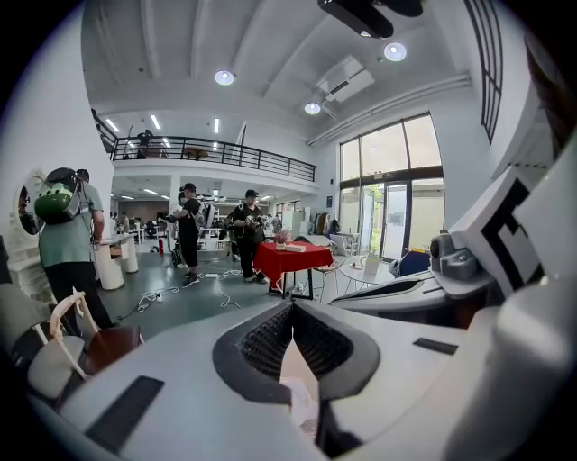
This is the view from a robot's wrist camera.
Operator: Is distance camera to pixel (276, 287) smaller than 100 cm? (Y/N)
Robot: N
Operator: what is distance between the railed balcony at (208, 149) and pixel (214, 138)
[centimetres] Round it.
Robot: 266
